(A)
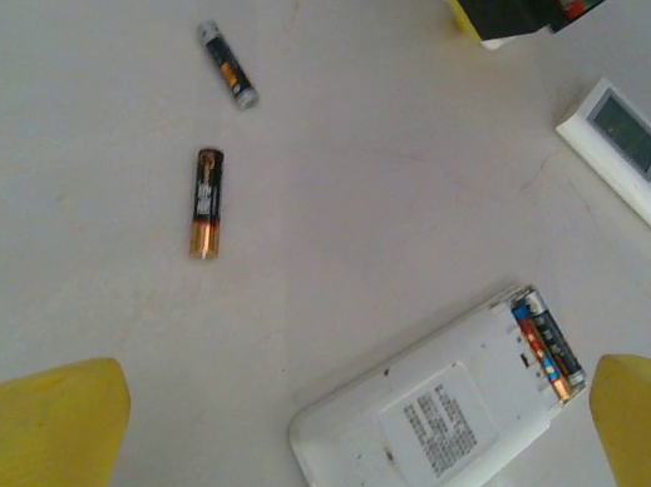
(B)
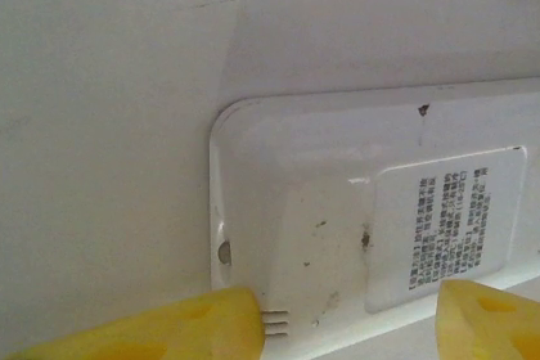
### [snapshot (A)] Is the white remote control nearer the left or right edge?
right

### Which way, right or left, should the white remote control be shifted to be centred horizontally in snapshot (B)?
left

